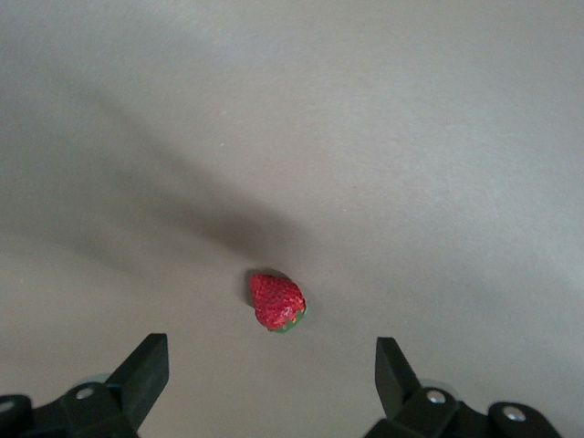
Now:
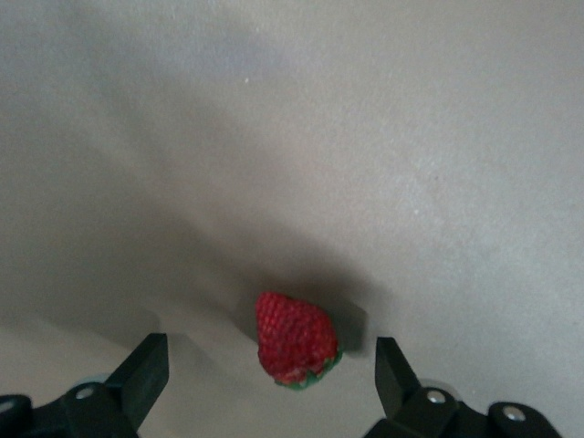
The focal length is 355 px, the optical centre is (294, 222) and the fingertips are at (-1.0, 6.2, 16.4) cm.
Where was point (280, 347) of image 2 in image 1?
[268, 308]
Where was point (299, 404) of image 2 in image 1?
[284, 341]
